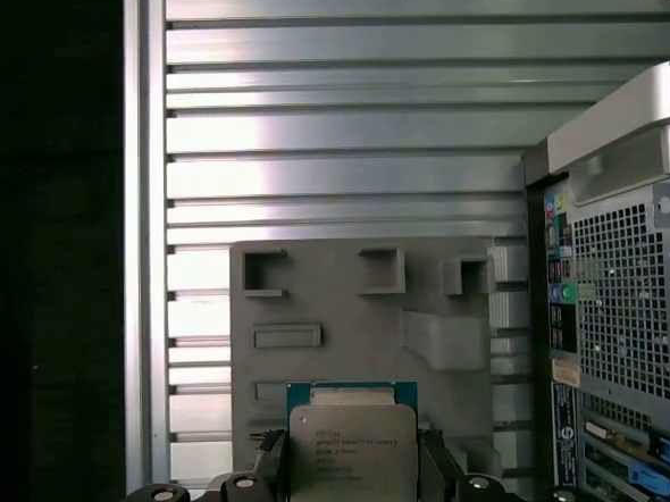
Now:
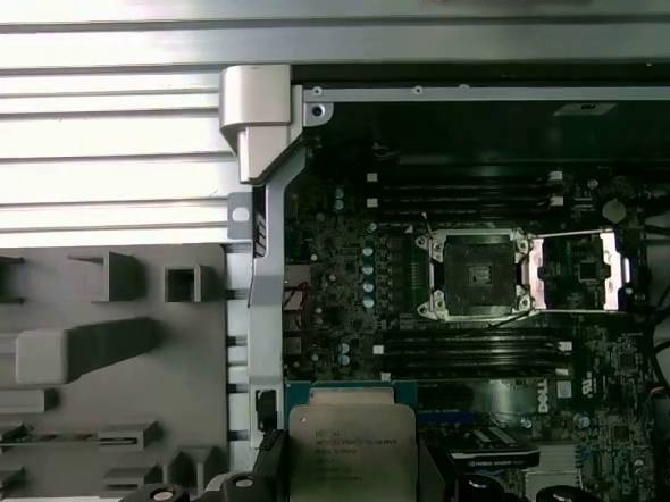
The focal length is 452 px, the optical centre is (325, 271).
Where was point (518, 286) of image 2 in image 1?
out of view
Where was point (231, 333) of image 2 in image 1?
[491, 325]
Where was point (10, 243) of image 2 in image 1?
[269, 237]
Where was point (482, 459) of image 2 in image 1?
out of view
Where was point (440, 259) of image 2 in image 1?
out of view
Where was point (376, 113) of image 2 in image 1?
out of view
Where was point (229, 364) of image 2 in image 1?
[492, 355]
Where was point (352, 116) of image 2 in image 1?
out of view
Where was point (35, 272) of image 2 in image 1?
[300, 265]
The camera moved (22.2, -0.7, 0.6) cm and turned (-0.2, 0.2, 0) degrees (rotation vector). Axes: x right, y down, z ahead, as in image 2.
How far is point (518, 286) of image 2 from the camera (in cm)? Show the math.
Same point in image 1: out of view, so can't triangulate
Depth by eye ~ 36.5 cm
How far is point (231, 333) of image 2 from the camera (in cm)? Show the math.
Same point in image 1: (491, 325)
Lens distortion: small
With the camera's turn undone = (491, 325) rotated by (0.2, -0.2, 0) degrees = (489, 323)
Parallax in x = 489 - 231 = 258 px
Pixels from centre = 489 - 325 = 164 px
Depth = (focal length * move right - pixels from centre * move ahead) / parallax = (452 * 22.2 - 164 * 0.6) / 258 = (10034.4 - 98.4) / 258 = 9936 / 258 = 38.5 cm
